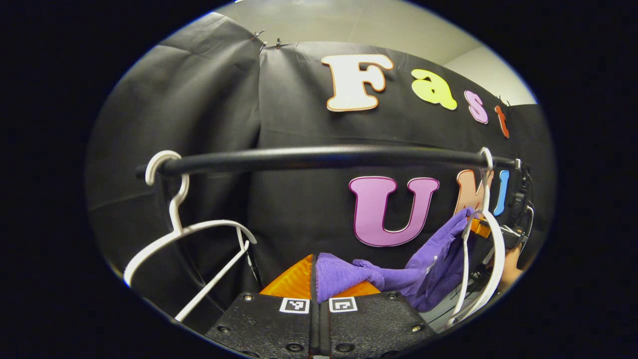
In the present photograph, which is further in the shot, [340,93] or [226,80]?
[340,93]

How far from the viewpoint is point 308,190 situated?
1.471 ft

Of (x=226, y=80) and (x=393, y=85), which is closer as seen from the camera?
(x=226, y=80)

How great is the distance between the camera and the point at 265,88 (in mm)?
452

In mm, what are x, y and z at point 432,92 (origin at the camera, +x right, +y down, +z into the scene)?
(457, -404, 418)

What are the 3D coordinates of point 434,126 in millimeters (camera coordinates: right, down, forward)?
(410, -222, 423)

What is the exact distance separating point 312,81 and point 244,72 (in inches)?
9.54

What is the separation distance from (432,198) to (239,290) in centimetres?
74.5

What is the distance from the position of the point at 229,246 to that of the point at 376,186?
1.550 ft

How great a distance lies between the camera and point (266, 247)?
17.69 inches

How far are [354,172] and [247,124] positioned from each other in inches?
13.83

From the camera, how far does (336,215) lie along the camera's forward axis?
449mm

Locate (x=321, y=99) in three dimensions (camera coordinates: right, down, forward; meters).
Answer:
(0.009, -0.301, 0.452)

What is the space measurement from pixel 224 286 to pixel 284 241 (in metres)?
0.271

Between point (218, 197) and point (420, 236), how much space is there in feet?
2.087

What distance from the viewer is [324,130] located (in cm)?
45.1

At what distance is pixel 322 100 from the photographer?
451mm

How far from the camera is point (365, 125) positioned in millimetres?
444

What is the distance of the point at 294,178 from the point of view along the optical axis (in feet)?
1.472

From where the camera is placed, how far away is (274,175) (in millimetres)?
448

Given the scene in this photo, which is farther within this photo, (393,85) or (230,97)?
(393,85)
